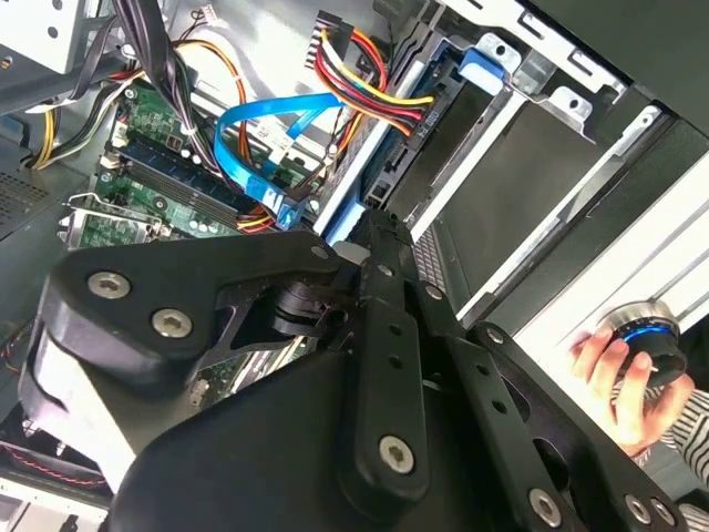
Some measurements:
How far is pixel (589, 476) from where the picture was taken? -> 3.4 in
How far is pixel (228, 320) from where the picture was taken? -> 3.8 in
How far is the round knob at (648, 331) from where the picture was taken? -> 15.5 in
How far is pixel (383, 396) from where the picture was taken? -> 2.8 in
